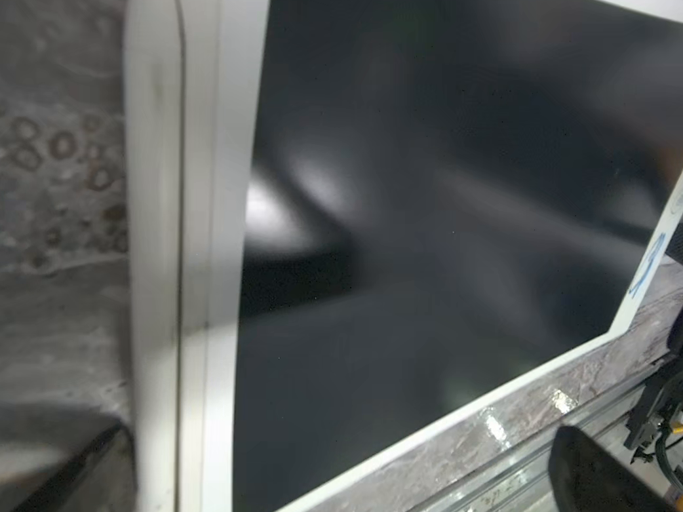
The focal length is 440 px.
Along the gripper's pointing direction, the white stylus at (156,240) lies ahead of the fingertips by 0.7 centimeters.
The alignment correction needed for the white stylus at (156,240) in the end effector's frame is 3.4 centimeters to the left and 4.7 centimeters up.
